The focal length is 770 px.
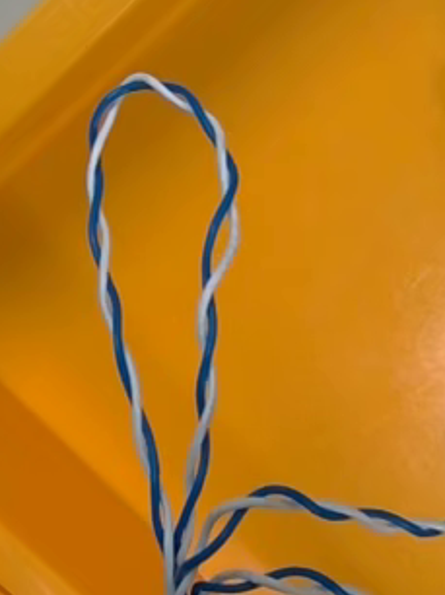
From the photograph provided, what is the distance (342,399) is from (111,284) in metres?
0.094

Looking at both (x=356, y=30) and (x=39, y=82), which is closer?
(x=39, y=82)

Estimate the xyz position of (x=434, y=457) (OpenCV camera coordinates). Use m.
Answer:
(0.080, 0.061, 0.289)

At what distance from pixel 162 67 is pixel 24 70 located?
7.3cm

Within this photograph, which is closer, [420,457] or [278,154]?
[278,154]

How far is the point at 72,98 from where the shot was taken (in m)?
0.227

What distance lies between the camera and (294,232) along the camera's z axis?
267mm

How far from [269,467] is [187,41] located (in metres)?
0.152

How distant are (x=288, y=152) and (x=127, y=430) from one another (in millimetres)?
114

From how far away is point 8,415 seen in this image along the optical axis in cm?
26.2

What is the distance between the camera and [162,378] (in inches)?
10.83

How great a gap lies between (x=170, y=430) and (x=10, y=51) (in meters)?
0.147

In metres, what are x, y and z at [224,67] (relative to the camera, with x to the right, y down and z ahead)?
(0.000, -0.074, 0.253)

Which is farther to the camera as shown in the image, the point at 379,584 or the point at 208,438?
the point at 379,584

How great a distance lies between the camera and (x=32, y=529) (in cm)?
22.5

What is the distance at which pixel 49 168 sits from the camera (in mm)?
256

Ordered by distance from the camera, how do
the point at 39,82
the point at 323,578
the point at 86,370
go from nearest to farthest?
the point at 39,82, the point at 86,370, the point at 323,578

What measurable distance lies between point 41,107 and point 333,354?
0.137 m

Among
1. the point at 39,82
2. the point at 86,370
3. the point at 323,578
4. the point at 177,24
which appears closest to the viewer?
the point at 39,82

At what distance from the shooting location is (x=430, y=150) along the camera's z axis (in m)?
0.263

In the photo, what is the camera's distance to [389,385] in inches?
11.09

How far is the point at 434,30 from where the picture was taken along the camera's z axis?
25.4cm

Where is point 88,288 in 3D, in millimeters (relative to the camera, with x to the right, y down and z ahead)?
(-47, -3, 266)
